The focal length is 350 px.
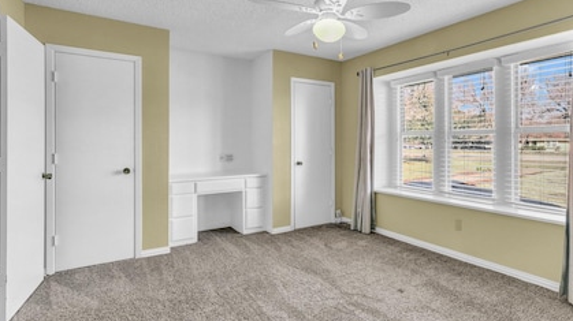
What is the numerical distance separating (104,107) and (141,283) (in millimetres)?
1762

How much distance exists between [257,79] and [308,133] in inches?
41.8

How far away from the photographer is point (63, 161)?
143 inches

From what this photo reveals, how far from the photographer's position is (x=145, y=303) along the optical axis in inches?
114

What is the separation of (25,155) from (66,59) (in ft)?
3.80

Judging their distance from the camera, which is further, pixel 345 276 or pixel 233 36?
pixel 233 36

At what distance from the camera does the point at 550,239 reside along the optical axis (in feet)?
8.92

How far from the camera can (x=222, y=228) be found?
5.16 metres

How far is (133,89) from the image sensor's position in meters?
3.89

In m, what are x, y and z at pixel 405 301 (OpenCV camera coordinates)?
(0.95, 1.10, 2.69)

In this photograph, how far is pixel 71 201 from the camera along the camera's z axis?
3.69 m

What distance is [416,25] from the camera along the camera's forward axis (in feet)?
11.6

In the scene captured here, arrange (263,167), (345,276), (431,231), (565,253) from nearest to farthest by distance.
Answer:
(565,253), (345,276), (431,231), (263,167)

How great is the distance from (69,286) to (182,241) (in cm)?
130

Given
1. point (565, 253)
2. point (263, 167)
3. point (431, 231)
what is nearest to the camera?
point (565, 253)

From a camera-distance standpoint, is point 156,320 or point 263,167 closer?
point 156,320

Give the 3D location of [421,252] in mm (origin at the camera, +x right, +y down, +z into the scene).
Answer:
(1551, 1034, 3840)

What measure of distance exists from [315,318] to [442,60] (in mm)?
2887

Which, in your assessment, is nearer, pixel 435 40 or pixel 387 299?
pixel 387 299

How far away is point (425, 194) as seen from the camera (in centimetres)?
419

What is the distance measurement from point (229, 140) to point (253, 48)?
4.53 feet

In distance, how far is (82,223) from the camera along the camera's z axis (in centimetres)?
374

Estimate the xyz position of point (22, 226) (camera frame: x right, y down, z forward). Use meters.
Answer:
(-1.89, 0.47, 2.88)
